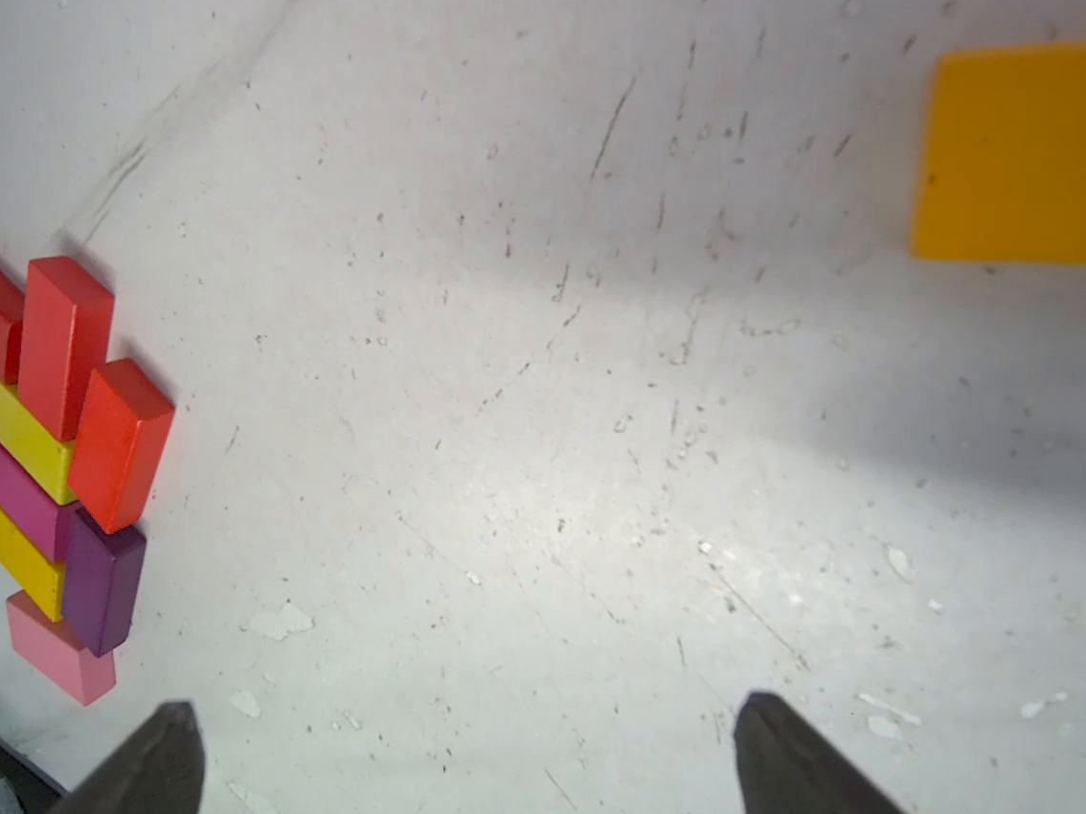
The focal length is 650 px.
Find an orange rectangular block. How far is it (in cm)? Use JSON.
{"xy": [125, 409], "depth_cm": 22.5}
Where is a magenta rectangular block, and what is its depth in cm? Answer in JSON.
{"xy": [43, 520], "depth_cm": 27.2}
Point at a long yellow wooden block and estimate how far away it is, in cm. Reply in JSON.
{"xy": [43, 576], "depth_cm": 28.5}
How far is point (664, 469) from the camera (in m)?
0.15
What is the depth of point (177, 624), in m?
0.27
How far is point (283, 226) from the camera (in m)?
0.19
